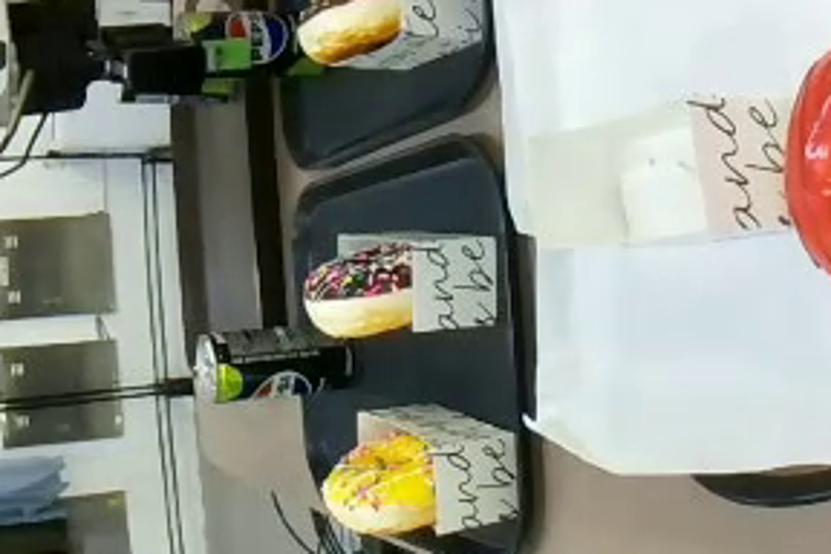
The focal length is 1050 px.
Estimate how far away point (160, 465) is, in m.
3.599
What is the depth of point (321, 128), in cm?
76.8
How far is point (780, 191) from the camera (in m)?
0.348
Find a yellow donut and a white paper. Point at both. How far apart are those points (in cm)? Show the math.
Yellow donut: pixel (379, 491), depth: about 58.9 cm
White paper: pixel (474, 454), depth: about 57.2 cm
Offset across the image: about 5.8 cm
Depth offset = 58.9 - 57.2 = 1.7 cm
Straight-line distance = sqrt(offset across the image^2 + depth offset^2) = sqrt(5.8^2 + 1.7^2) = 6.0 cm
